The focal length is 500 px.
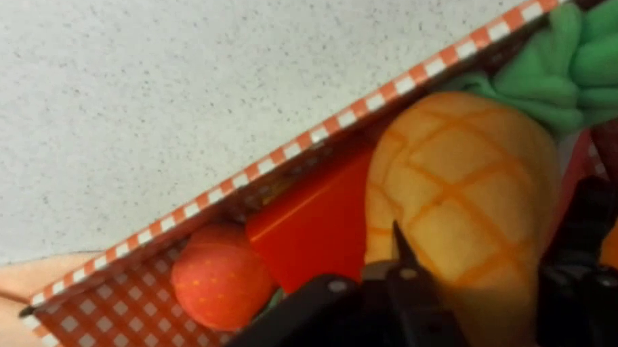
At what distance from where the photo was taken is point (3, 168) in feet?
0.990

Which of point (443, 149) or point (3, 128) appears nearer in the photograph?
point (443, 149)

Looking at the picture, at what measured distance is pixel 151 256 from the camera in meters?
0.252

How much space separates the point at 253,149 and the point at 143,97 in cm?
6.4

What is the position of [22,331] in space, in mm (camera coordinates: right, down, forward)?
(-169, 94, 306)

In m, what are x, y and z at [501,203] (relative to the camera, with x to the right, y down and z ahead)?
(0.053, 0.008, 0.133)

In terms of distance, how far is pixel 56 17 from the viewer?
26.8 cm

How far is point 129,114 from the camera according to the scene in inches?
11.06

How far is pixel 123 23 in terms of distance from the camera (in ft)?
0.868

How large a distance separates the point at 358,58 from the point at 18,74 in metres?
0.182

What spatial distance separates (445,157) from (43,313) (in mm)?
174

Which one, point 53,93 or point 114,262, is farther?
point 53,93

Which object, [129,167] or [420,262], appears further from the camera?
[129,167]

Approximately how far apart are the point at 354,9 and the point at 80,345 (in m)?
0.198

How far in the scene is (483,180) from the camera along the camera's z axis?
13.6cm

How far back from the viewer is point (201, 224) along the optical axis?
0.236 meters

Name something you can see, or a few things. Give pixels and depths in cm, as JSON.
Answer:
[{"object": "round red toy", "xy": [222, 279], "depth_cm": 23.7}, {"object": "pineapple", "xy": [459, 176], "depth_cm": 13.8}]

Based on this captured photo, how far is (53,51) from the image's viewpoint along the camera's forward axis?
275 millimetres
